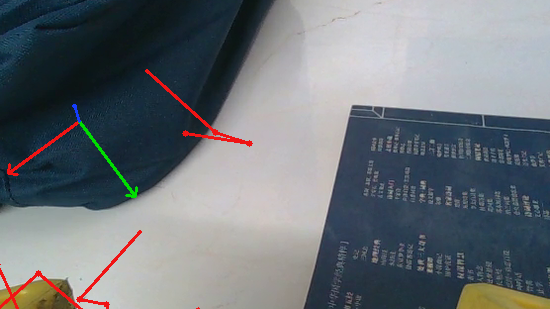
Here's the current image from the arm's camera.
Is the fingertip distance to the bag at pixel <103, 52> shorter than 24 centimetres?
yes
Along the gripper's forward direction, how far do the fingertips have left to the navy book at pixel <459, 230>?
The forward distance from the fingertips along the approach axis to the navy book at pixel <459, 230> is 5.9 centimetres.
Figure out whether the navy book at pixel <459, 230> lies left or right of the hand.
Horizontally, the navy book at pixel <459, 230> is offset from the gripper to the right.
